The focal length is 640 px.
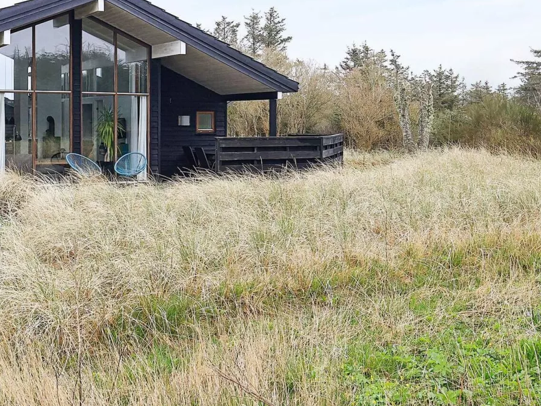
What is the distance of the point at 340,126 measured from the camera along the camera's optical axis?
21.6 meters

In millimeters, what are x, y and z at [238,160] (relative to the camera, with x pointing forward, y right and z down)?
(11095, -565, -749)

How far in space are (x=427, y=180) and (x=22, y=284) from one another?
585cm

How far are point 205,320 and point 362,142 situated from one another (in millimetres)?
17026

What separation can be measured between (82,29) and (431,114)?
10.5m

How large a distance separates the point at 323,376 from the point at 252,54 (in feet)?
93.1

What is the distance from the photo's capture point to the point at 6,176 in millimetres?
9387

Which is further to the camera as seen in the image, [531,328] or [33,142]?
[33,142]

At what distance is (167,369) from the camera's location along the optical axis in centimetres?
349

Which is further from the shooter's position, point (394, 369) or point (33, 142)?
point (33, 142)

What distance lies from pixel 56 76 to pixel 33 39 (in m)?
0.74

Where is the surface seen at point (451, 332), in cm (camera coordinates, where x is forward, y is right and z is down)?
(388, 107, 77)

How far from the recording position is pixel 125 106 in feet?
39.3

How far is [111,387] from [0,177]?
758 cm

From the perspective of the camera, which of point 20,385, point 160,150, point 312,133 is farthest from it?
point 312,133

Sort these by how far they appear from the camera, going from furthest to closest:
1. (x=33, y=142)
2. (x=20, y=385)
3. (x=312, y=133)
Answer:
(x=312, y=133) > (x=33, y=142) > (x=20, y=385)

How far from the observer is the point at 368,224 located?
20.7 ft

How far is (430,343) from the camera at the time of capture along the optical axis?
3.75 meters

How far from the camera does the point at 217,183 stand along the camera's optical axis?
8.16 meters

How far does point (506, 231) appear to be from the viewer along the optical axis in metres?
6.40

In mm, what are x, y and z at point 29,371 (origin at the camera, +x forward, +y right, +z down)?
(3226, -1219, 850)

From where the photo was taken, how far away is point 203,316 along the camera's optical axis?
439 cm

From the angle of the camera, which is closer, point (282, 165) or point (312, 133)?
point (282, 165)
